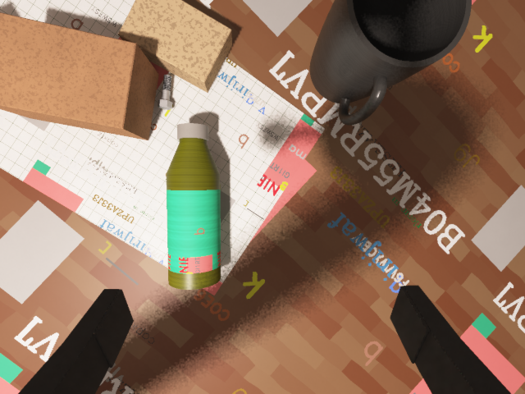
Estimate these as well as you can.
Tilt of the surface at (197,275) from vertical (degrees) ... 77
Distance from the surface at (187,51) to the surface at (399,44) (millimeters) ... 204
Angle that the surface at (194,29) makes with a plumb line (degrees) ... 90
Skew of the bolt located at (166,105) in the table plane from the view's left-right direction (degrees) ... 83
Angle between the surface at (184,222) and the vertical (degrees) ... 78
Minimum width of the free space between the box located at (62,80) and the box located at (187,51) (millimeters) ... 8
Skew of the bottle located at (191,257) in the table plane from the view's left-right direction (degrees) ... 90
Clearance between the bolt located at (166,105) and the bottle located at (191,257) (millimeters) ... 27
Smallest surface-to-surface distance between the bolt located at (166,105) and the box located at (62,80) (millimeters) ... 5
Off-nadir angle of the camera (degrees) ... 7
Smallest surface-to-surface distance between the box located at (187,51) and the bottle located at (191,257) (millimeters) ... 40
